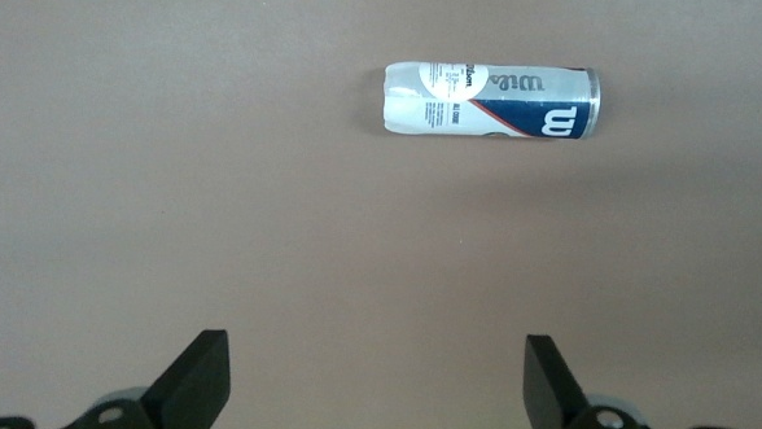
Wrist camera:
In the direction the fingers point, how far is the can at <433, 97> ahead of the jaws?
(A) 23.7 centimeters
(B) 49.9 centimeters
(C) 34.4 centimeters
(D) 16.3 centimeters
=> (C)
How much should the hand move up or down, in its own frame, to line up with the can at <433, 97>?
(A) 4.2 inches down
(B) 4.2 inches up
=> (B)
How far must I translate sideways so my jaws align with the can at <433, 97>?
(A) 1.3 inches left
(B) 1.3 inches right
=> (B)
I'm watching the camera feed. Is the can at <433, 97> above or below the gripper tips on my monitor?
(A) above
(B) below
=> (A)
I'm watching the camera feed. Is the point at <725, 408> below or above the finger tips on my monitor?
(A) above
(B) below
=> (B)
